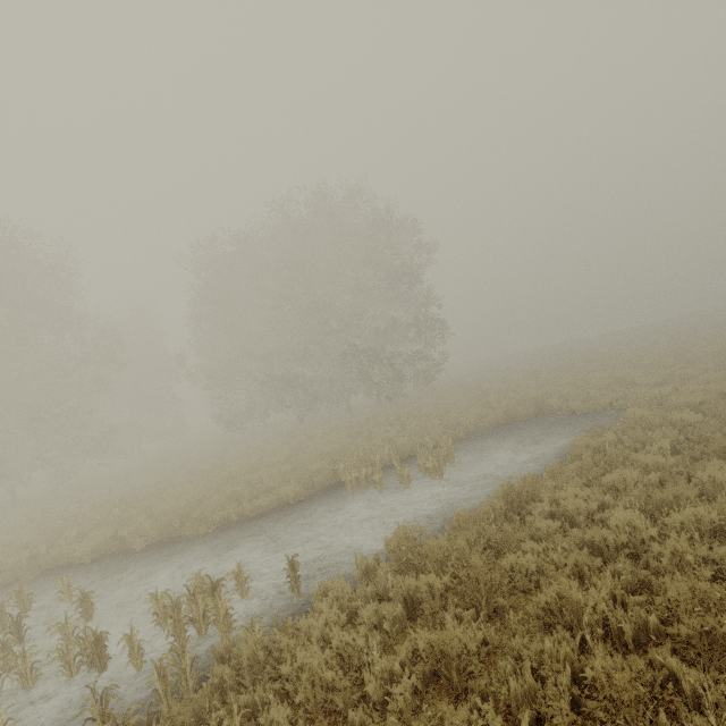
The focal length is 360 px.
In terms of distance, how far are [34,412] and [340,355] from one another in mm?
18960

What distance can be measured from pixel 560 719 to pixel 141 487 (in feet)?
66.4

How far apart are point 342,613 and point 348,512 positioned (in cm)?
464

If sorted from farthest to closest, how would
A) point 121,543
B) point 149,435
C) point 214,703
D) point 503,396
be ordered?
point 149,435, point 503,396, point 121,543, point 214,703

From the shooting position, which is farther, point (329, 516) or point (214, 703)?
point (329, 516)

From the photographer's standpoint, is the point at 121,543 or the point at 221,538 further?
the point at 121,543

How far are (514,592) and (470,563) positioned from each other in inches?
27.7

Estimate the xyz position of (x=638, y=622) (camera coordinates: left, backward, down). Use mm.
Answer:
(-3114, -4109, 2934)

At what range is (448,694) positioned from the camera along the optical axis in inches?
159

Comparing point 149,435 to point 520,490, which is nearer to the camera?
point 520,490

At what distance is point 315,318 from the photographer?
994 inches

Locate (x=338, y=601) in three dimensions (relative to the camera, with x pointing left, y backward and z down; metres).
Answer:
(0.38, -5.65, 3.72)

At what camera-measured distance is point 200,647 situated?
6035mm

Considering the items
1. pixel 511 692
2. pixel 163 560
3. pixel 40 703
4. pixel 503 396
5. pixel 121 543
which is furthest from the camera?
pixel 503 396

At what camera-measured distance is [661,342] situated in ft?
86.2

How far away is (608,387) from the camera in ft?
50.8

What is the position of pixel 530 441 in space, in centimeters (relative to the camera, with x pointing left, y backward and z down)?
(-571, -1238, 269)

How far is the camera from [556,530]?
6.70 m

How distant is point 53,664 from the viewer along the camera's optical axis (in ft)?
22.0

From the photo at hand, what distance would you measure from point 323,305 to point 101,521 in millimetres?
16763

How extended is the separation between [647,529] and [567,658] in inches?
116

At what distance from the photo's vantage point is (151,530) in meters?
12.1

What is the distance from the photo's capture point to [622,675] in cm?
314
